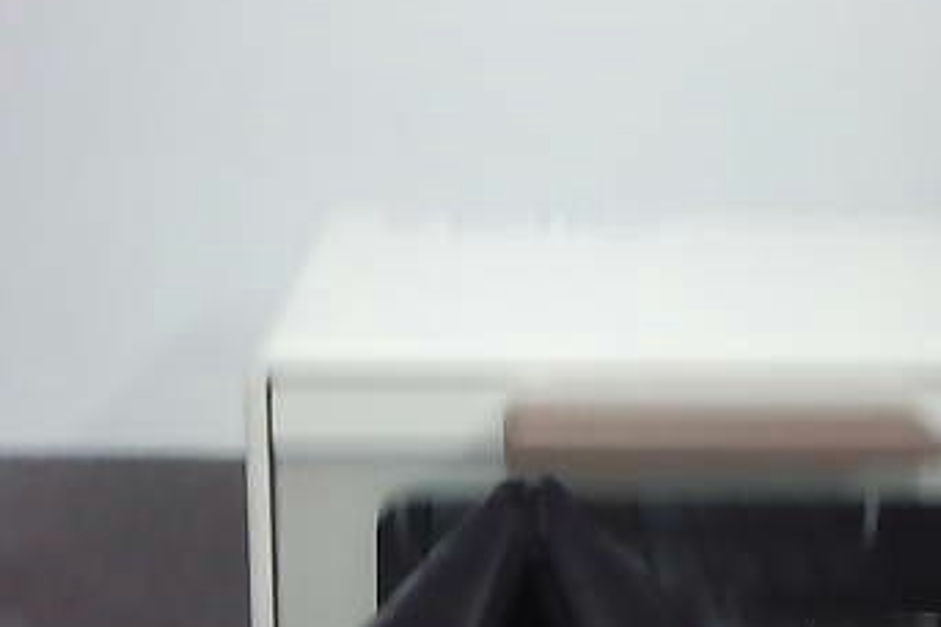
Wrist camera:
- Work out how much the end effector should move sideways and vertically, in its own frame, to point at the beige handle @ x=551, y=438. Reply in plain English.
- You'd move 0.3 inches to the right and 4.4 inches down.
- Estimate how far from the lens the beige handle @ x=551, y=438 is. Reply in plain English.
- It's 15.0 inches away.
